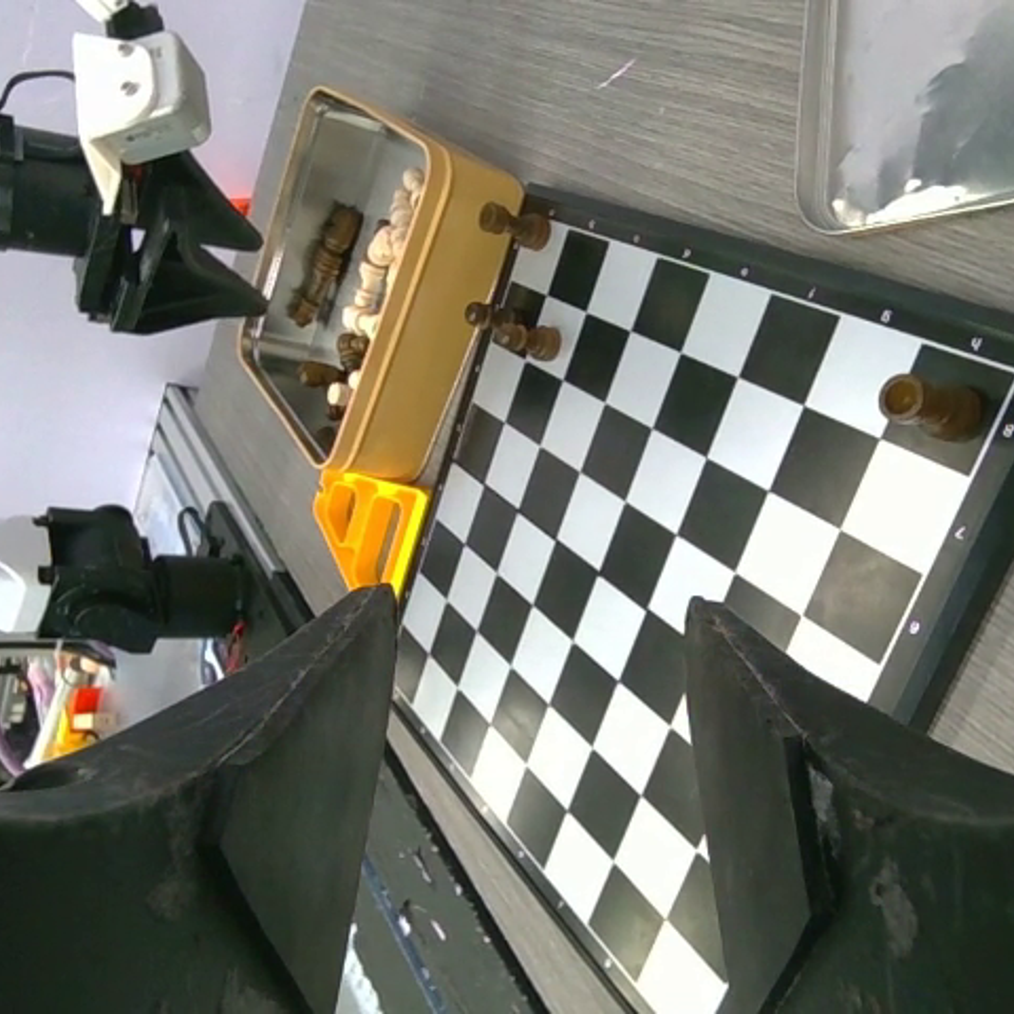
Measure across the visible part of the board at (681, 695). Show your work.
True size ≈ 28.1 cm
Edges: (594, 962), (823, 264)
Apparent size = √((823 - 594)² + (962 - 264)²) = 735 px
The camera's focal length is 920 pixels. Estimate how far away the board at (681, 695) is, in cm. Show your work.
Depth = focal length · true size / apparent size = 920 · 28.1 / 735 = 35.2 cm
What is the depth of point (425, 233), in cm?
44.9
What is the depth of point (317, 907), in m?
0.103
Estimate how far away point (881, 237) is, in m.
0.310
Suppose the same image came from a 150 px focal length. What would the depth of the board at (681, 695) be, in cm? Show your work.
Depth = focal length · true size / apparent size = 150 · 28.1 / 735 = 5.7 cm
